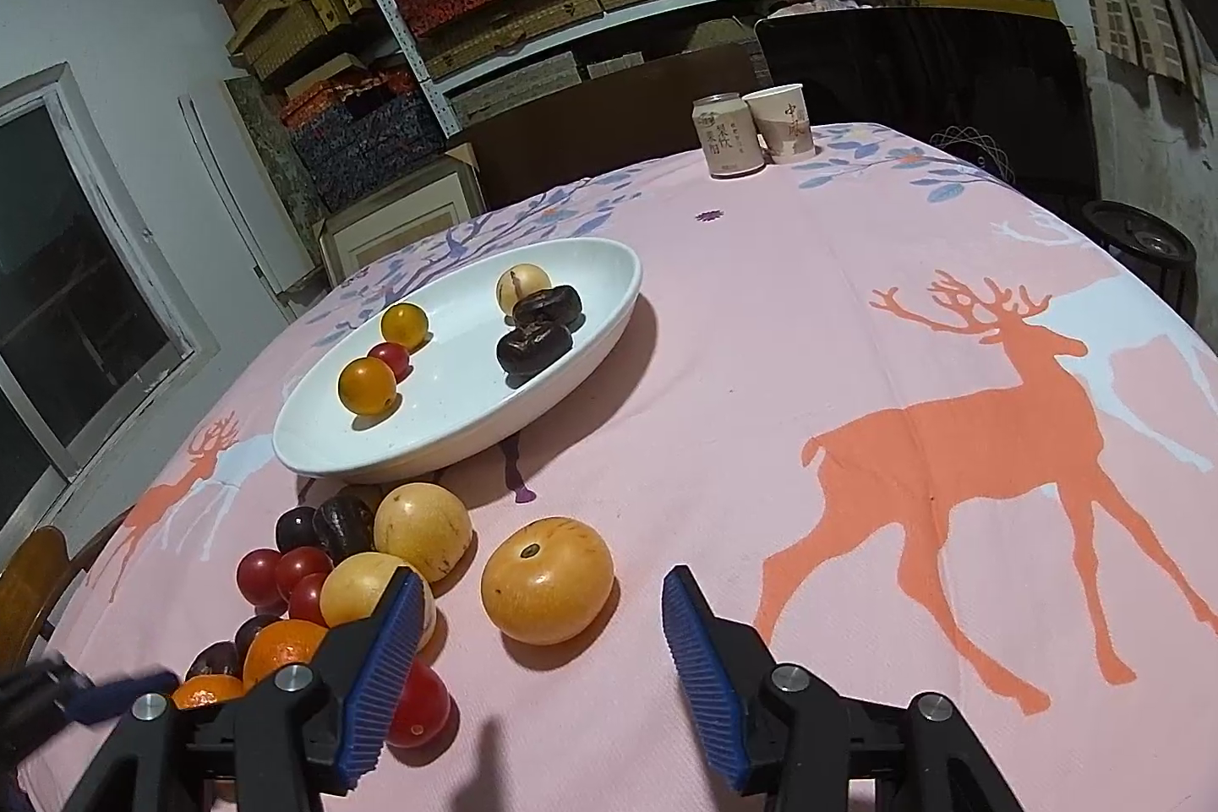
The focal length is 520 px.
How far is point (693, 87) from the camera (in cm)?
106.9
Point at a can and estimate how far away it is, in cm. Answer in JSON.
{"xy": [722, 119], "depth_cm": 44.2}
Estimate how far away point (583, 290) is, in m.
0.343
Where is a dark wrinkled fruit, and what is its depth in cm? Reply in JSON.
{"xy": [525, 352], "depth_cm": 26.6}
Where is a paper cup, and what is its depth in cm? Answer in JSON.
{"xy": [778, 108], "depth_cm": 42.1}
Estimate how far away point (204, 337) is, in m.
1.308
